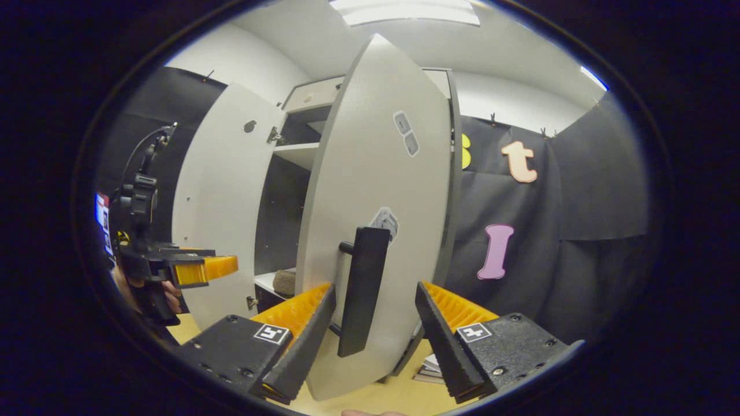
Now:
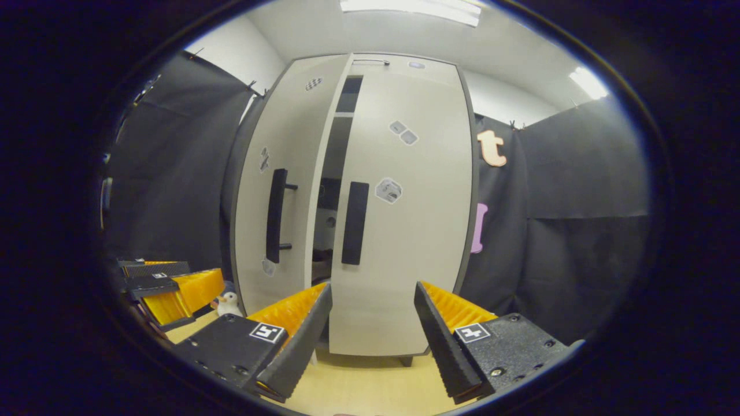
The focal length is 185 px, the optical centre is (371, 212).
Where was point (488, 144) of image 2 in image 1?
[516, 157]
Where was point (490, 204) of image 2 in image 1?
[517, 225]
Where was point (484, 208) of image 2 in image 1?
[509, 230]
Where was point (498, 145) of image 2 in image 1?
[527, 158]
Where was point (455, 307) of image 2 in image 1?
on the gripper
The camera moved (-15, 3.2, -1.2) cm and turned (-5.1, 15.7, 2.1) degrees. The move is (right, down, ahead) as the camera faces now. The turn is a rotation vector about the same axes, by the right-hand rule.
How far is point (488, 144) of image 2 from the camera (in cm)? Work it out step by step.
Same point in image 1: (516, 157)
Lens distortion: too large to triangulate
Depth by eye ≈ 81.6 cm
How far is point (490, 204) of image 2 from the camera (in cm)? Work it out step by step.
Same point in image 1: (517, 225)
Lens distortion: too large to triangulate
Depth by eye ≈ 81.2 cm
